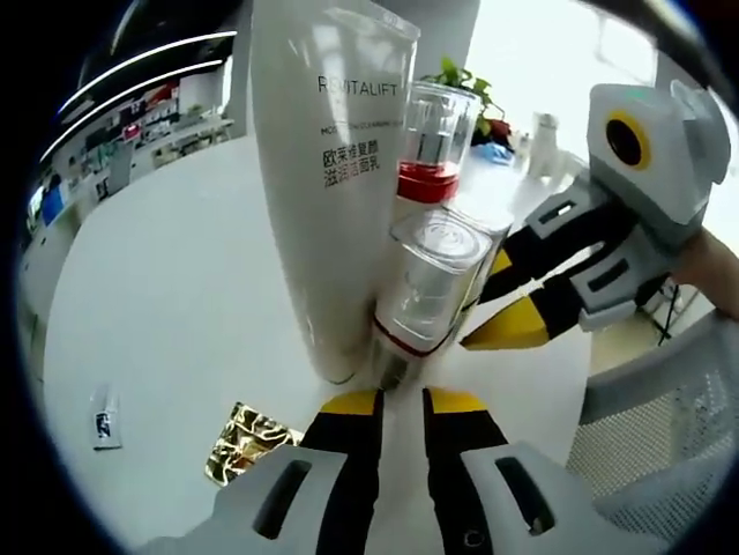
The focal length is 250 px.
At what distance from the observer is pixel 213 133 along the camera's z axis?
6.986ft

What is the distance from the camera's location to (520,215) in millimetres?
412

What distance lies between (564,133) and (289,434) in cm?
240.1

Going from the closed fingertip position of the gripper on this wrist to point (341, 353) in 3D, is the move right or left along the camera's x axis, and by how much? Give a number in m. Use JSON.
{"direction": "left", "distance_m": 0.020}

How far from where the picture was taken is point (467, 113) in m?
0.082

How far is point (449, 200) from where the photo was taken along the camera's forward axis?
96mm

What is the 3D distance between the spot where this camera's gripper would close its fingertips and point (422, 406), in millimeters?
44

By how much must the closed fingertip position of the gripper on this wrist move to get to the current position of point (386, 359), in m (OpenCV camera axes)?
(-0.001, -0.020, -0.028)

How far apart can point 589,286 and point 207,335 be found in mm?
256

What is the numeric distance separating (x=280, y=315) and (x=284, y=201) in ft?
0.505

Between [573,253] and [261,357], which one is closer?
[573,253]

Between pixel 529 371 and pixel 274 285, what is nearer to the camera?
pixel 529 371

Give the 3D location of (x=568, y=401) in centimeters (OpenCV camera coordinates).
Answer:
(15.1, 10.1, 15.4)

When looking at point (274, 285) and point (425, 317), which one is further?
point (274, 285)

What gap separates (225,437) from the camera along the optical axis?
0.104m

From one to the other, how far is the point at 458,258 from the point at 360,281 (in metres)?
0.032

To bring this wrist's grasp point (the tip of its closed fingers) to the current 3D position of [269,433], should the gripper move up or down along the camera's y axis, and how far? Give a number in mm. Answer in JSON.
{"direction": "down", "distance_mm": 40}

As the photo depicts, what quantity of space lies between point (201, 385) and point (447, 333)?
0.171 meters

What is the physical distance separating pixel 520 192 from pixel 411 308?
0.607 metres

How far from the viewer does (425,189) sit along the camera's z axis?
0.089 m

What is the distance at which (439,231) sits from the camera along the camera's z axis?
78 millimetres

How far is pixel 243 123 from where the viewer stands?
5.540 feet

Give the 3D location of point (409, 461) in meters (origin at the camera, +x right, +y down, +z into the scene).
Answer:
(0.009, 0.106, 0.119)

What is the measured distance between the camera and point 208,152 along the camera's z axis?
555 mm

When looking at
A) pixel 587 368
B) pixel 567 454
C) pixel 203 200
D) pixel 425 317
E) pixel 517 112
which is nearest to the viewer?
pixel 425 317

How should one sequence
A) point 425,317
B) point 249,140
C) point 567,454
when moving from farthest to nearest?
point 249,140 > point 567,454 > point 425,317

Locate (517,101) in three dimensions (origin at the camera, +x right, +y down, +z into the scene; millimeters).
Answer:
(1069, -1581, 1464)
